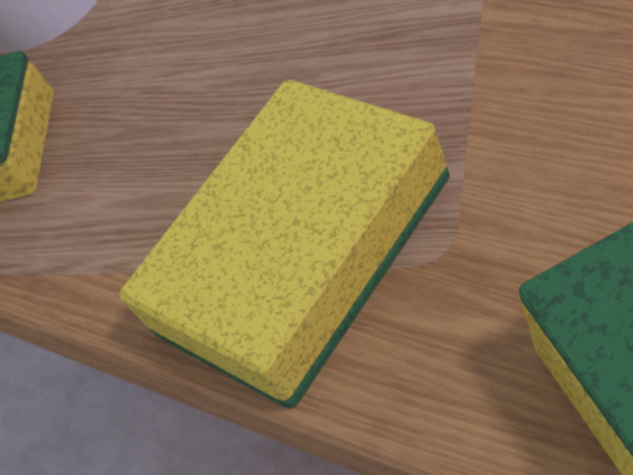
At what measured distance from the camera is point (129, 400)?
3.971ft

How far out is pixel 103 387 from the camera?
1.235m

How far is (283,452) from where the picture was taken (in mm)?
1101

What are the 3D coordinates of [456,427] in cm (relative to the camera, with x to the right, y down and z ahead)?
(4.5, 6.2, 30.5)

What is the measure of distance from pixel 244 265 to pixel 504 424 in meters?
0.102

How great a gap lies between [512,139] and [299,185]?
0.285 feet

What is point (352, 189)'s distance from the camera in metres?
0.333

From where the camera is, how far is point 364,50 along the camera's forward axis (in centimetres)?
41.6

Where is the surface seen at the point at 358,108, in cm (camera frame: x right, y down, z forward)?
(1.6, -4.8, 35.4)

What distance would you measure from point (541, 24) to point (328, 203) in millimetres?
132

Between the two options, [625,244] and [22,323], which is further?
[22,323]

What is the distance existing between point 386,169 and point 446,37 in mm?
100

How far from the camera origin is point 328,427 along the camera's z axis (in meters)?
0.320

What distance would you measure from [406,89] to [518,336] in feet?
0.417

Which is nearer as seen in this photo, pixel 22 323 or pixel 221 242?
pixel 221 242

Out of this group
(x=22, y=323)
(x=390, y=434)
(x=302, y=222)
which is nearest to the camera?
(x=390, y=434)

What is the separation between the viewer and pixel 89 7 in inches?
19.60

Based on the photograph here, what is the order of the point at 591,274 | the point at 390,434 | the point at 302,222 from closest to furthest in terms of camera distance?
the point at 591,274, the point at 390,434, the point at 302,222

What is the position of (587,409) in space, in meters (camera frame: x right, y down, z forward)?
(0.079, 0.050, 0.274)

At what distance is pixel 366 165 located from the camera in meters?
0.337

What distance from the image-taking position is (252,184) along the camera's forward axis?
34.9cm

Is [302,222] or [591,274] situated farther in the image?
[302,222]

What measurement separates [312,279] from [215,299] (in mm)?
35
